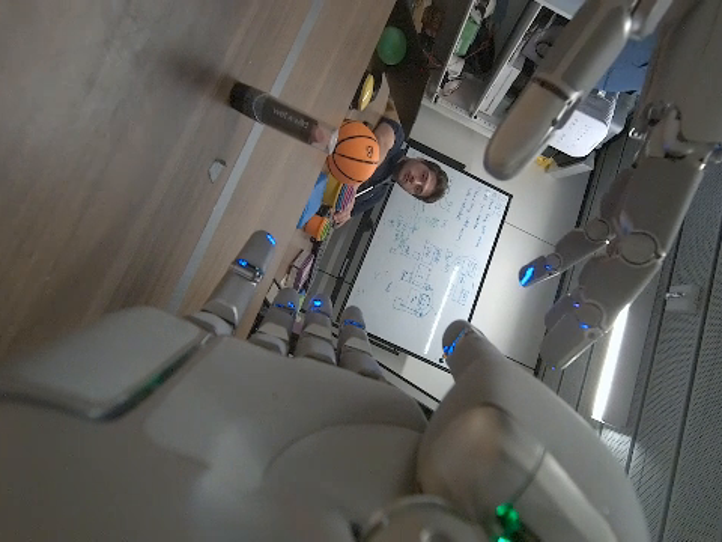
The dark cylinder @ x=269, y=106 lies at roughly 24 cm from the camera.
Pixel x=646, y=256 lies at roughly 12 cm from the camera.
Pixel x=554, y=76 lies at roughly 11 cm from the camera.
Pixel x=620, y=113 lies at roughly 183 cm from the camera.
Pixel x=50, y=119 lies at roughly 14 cm from the camera.
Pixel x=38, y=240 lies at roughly 15 cm from the camera.
